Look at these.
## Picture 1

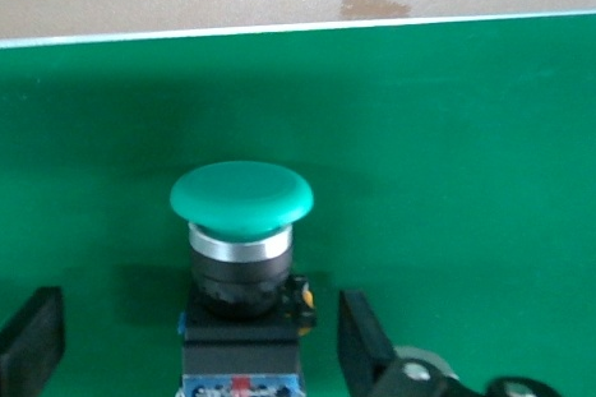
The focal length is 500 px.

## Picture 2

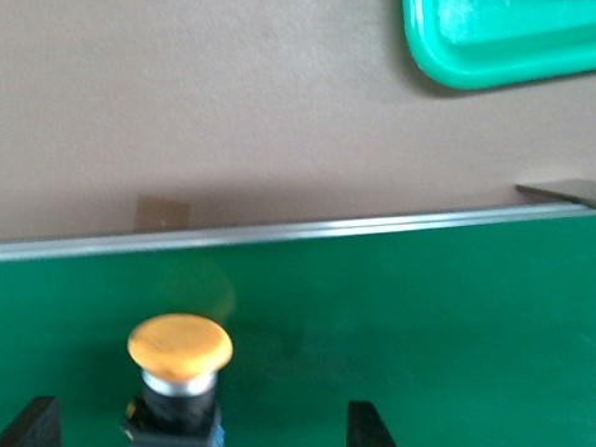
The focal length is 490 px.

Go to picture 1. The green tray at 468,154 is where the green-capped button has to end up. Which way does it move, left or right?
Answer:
Right
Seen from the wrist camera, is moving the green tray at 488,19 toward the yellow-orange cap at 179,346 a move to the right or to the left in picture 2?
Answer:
Left
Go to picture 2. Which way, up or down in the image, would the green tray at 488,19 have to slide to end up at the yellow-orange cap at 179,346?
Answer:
Down
